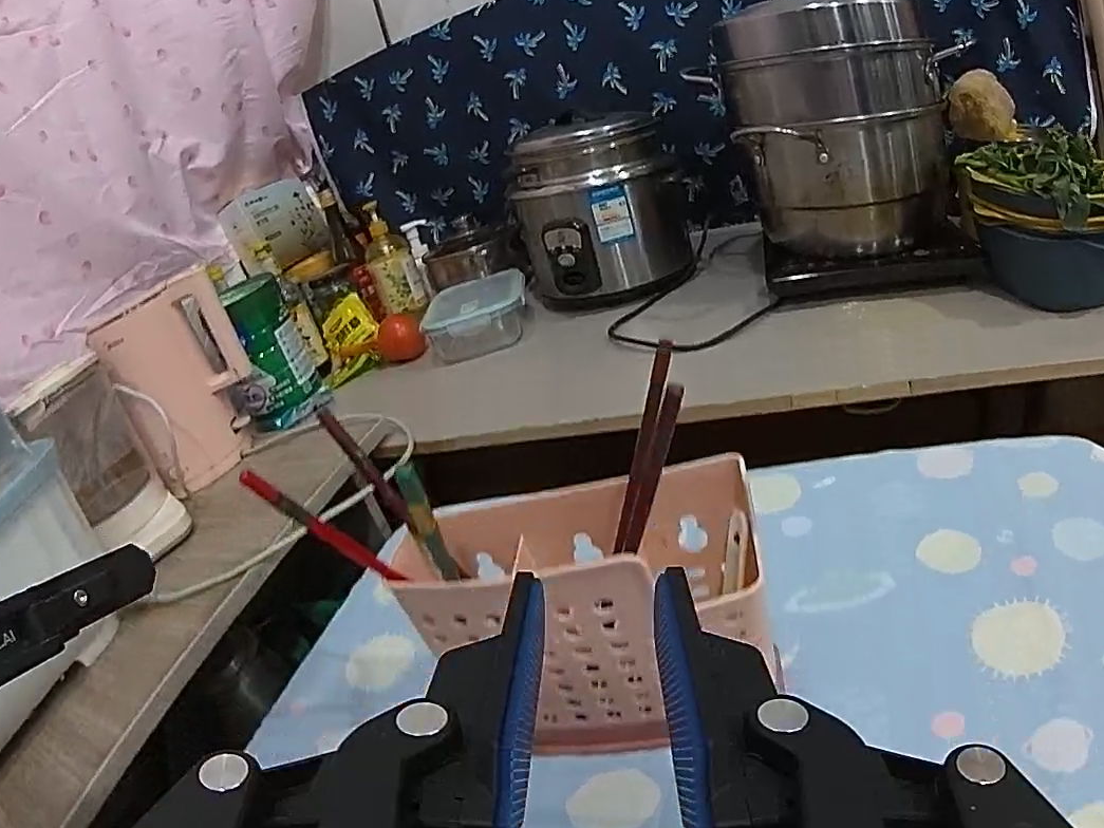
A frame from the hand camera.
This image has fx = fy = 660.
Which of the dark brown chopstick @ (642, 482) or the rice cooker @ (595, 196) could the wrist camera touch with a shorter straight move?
The dark brown chopstick.
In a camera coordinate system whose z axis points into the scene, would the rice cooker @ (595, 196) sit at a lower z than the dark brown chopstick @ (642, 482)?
No.
